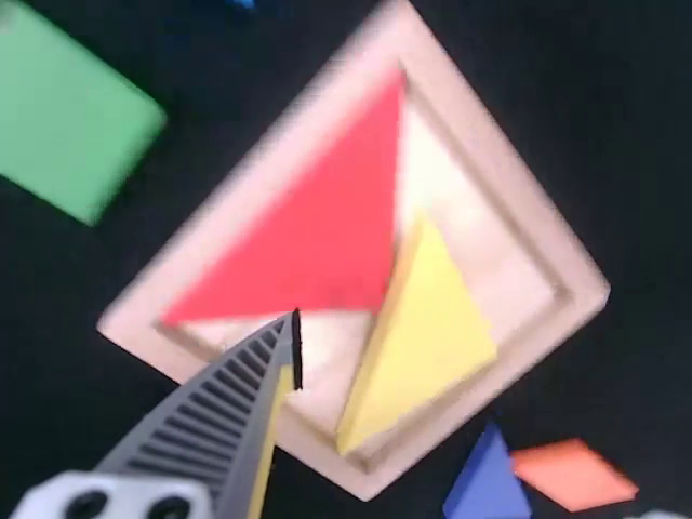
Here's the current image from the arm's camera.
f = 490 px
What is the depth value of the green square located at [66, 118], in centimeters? Close to 12.1 cm.
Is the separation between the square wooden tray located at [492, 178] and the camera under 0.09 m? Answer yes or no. No.
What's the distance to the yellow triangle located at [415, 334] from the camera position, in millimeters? Approximately 169 mm.
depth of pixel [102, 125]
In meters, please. I'd say 0.123 m.
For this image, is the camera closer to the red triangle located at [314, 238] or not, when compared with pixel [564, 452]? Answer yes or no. Yes.
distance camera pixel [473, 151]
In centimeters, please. 14.8 cm from the camera.
